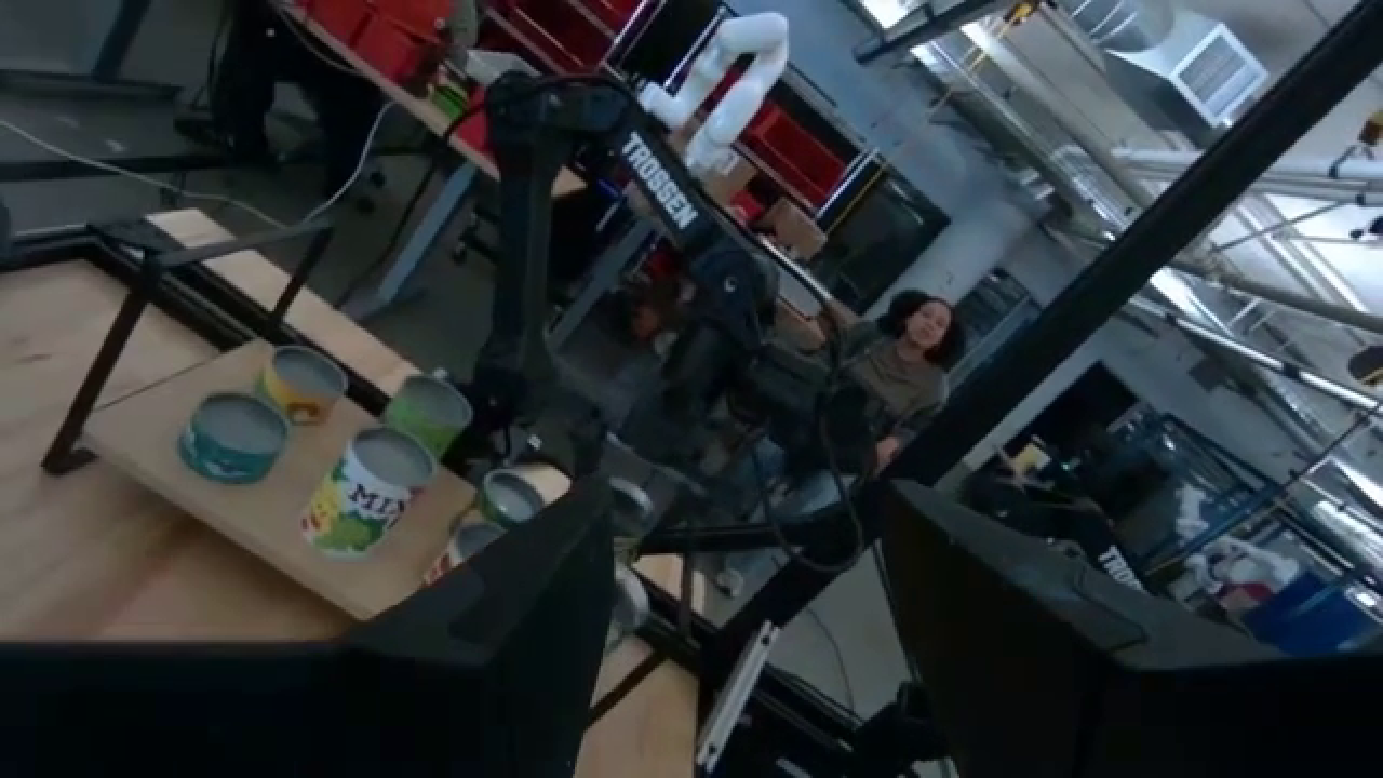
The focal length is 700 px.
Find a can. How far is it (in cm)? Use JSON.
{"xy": [377, 478], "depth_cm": 47.8}
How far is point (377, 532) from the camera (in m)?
0.506
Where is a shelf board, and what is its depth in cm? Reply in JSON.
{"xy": [251, 511], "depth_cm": 49.5}
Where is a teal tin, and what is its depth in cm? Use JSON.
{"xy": [232, 439], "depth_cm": 49.3}
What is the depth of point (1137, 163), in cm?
394.6
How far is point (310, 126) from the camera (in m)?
3.058
